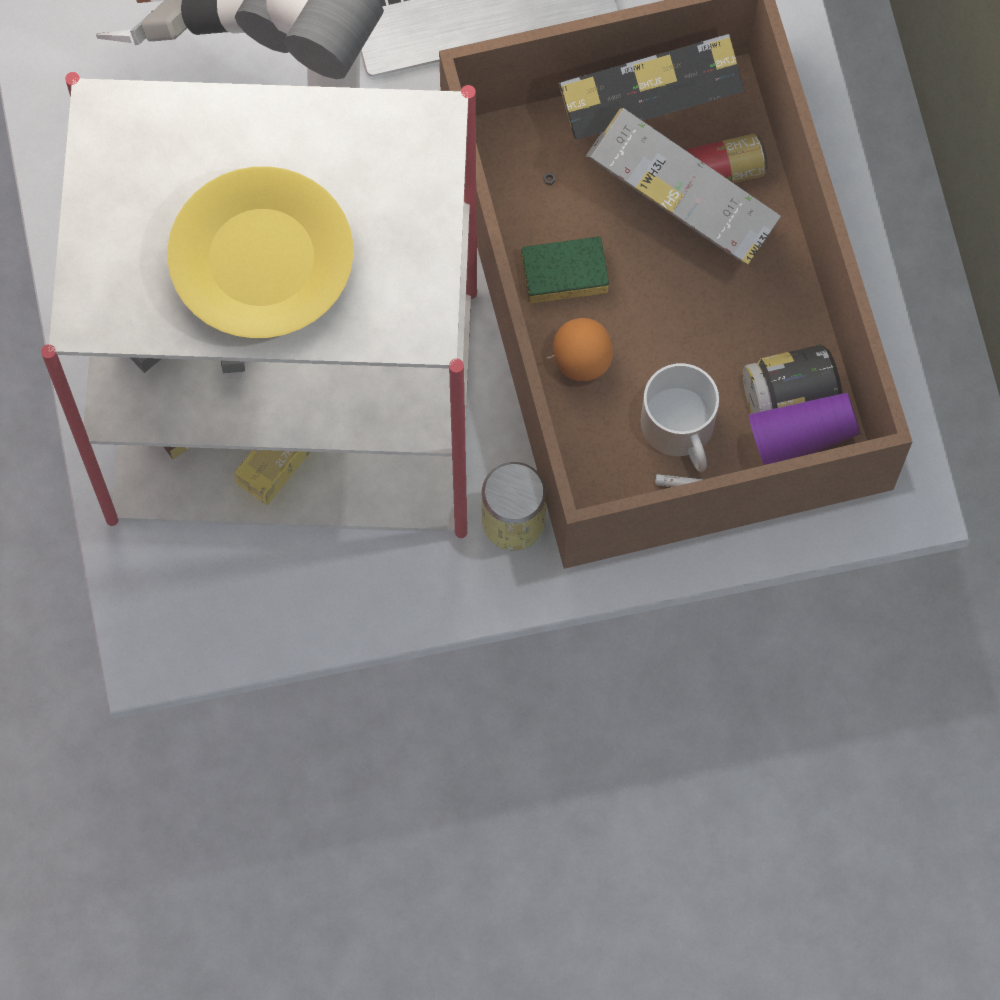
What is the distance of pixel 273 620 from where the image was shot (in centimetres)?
353.5

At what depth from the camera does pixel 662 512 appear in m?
3.443

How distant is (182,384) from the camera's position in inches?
131.07

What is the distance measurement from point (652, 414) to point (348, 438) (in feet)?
1.499

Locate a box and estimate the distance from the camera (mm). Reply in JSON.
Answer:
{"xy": [683, 186], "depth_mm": 3489}

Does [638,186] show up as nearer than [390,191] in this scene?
No

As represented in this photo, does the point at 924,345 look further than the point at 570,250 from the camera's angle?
Yes

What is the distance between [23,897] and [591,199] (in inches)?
48.08

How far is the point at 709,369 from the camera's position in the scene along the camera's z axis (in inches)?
142.95

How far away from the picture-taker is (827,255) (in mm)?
3579

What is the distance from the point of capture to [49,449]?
14.008 ft

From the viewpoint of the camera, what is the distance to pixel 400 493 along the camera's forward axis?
3.574m

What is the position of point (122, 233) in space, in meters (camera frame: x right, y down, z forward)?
(-0.382, -0.270, 3.094)

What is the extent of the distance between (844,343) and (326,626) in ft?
2.278

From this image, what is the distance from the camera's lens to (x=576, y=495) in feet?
11.748

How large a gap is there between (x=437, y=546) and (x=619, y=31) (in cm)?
64.7

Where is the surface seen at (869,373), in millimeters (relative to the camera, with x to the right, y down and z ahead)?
(424, -145, 3503)

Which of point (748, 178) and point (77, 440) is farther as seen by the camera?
point (748, 178)
